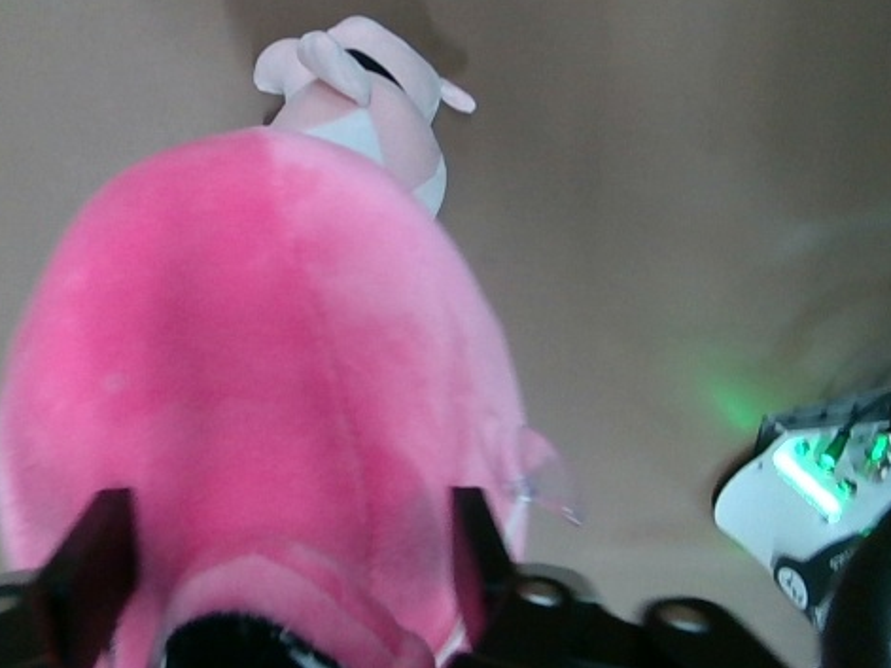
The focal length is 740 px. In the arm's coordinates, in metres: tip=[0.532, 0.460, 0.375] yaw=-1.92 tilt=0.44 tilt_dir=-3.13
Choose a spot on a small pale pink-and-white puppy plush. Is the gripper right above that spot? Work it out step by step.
Small pale pink-and-white puppy plush: at (358, 89)
Spot straight below the gripper: (223, 59)
Gap right in the image ~ 0.063 m
Gap up in the image ~ 0.019 m (as if seen from straight overhead; perspective puts the point's pixel below the landing spot)
Image right, in the arm's axes = (cos(yaw), sin(yaw)) = (cos(-1.92), sin(-1.92)) = (-0.342, -0.940)
Image up, in the arm's axes = (-sin(yaw), cos(yaw)) = (0.940, -0.342)
Move = gap right * image right + gap up * image up = 0.063 * (-0.342, -0.940) + 0.019 * (0.940, -0.342) = (-0.004, -0.066) m
New position = tip + move = (0.532, 0.460) + (-0.004, -0.066) = (0.528, 0.394) m
Distance to move = sqrt((-0.004)**2 + (-0.066)**2) = 0.066 m
Lined up (within 0.02 m)? 0.066 >= 0.02, so no
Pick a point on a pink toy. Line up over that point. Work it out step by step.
Pink toy: at (256, 341)
Spot straight below the gripper: (223, 59)
Gap right in the image ~ -0.004 m
Gap up in the image ~ 0.032 m (as if seen from straight overhead; perspective puts the point's pixel below the landing spot)
Image right, in the arm's axes = (cos(yaw), sin(yaw)) = (cos(-1.92), sin(-1.92)) = (-0.342, -0.940)
Image up, in the arm's axes = (-sin(yaw), cos(yaw)) = (0.940, -0.342)
Move = gap right * image right + gap up * image up = -0.004 * (-0.342, -0.940) + 0.032 * (0.940, -0.342) = (0.031, -0.007) m
New position = tip + move = (0.532, 0.460) + (0.031, -0.007) = (0.563, 0.453) m
Distance to move = sqrt(0.031**2 + (-0.007)**2) = 0.032 m
Lined up already (within 0.02 m)? 0.032 >= 0.02, so no
